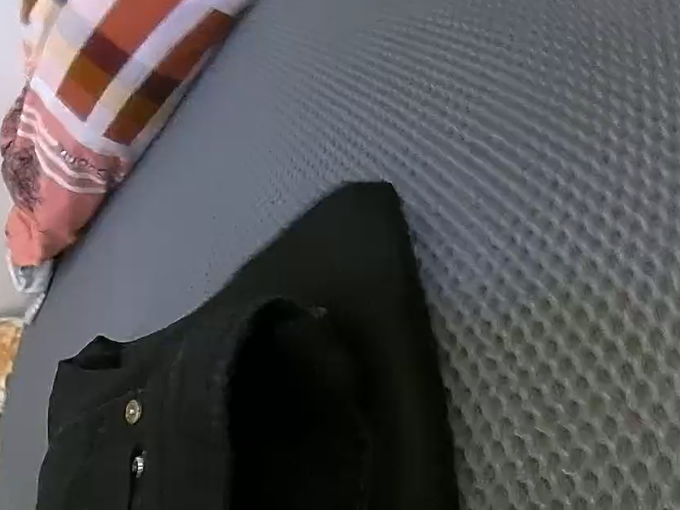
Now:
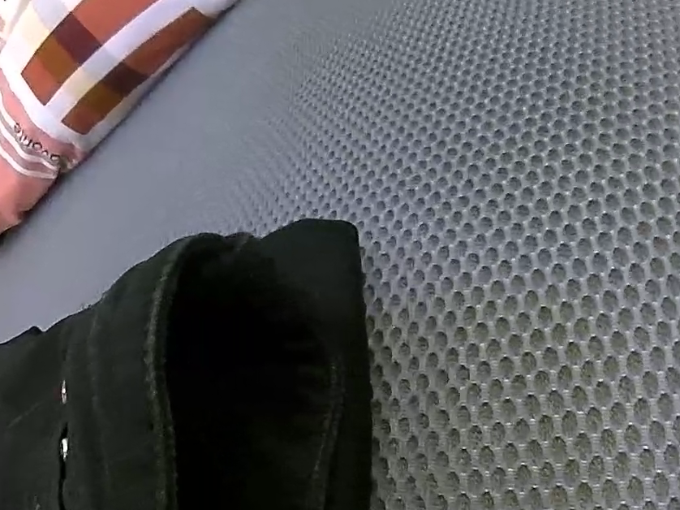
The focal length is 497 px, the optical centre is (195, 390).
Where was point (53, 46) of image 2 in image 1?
[84, 63]
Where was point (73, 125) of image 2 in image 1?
[115, 137]
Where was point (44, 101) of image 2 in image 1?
[83, 118]
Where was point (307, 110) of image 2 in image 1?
[341, 93]
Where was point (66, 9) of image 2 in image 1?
[90, 26]
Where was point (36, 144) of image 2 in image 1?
[81, 160]
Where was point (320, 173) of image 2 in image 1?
[363, 153]
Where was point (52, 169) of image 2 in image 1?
[101, 183]
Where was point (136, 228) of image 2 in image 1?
[191, 231]
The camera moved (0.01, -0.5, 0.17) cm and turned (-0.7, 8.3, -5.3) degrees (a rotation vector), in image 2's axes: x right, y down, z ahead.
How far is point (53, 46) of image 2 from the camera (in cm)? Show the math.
In image 1: (84, 63)
Lens distortion: too large to triangulate
Depth ≈ 36.6 cm
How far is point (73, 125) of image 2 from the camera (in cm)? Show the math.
In image 1: (115, 137)
Lens distortion: too large to triangulate
Depth ≈ 42.4 cm
